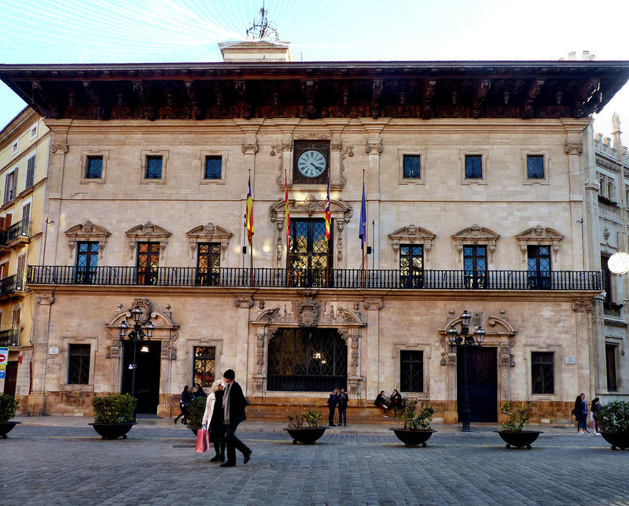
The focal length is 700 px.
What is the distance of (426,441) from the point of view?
777 inches

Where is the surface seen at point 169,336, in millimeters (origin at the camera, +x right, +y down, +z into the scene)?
(-6098, 3503, 29531)

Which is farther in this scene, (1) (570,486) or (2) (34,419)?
(2) (34,419)

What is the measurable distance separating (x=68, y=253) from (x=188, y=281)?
18.3 feet

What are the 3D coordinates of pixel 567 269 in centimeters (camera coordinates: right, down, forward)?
(1057, 69, 2938)

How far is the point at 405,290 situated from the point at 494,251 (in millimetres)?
4245

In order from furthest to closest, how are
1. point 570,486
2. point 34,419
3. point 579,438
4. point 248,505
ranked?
1. point 34,419
2. point 579,438
3. point 570,486
4. point 248,505

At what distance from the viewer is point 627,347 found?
108 ft

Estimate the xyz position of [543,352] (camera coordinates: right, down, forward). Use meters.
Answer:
(9.37, 4.05, 28.72)

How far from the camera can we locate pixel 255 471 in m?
12.9

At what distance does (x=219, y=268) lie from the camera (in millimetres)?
29984

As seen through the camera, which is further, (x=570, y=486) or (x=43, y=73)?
(x=43, y=73)

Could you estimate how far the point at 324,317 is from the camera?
96.2 ft

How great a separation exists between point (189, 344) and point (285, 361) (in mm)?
4128

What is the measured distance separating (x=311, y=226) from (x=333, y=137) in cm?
406

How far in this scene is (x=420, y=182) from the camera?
30469mm

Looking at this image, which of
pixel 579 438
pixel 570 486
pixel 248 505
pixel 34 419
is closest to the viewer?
pixel 248 505

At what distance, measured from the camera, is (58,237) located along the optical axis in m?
30.8

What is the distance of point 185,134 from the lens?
31531 millimetres

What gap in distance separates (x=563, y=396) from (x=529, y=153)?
1034 centimetres

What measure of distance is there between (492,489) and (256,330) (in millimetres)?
18760

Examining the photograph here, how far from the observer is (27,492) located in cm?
1057
